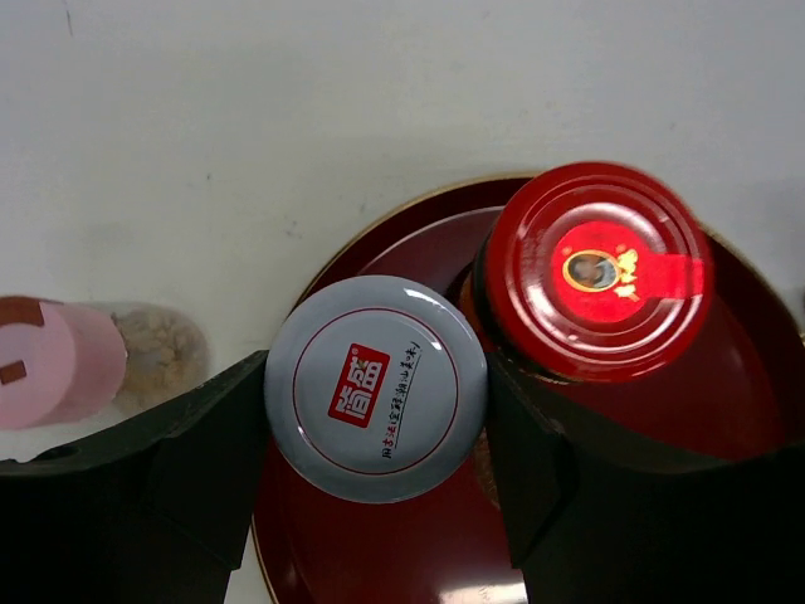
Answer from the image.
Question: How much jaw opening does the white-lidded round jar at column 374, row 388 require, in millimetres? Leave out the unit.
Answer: 58

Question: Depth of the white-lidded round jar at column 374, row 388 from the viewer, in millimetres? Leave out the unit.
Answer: 131

